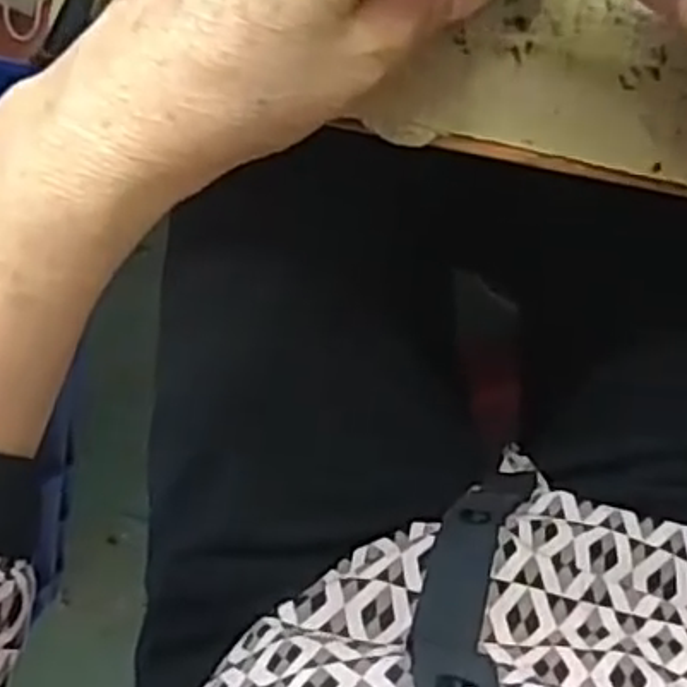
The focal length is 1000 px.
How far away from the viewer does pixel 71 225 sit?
0.249m

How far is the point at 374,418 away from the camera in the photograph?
42.4 centimetres

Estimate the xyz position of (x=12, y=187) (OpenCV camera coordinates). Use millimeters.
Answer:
(-79, -38, 251)

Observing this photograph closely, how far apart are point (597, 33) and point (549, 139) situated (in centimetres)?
3.7

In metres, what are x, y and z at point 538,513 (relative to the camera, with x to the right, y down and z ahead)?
(0.078, 0.067, 0.390)

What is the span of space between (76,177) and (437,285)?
21.3 centimetres

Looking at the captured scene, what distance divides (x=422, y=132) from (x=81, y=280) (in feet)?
0.397

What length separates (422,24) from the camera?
280 millimetres

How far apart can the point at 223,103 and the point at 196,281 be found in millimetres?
178

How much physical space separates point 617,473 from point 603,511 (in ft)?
0.113

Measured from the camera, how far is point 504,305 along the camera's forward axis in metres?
0.489

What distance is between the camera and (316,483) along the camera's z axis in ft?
1.361

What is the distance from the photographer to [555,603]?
13.71 inches

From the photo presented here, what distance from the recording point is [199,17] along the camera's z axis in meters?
0.245

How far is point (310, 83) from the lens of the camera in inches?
10.11

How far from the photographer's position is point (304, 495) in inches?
16.27

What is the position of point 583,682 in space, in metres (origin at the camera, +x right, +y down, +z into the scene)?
(0.076, 0.108, 0.311)
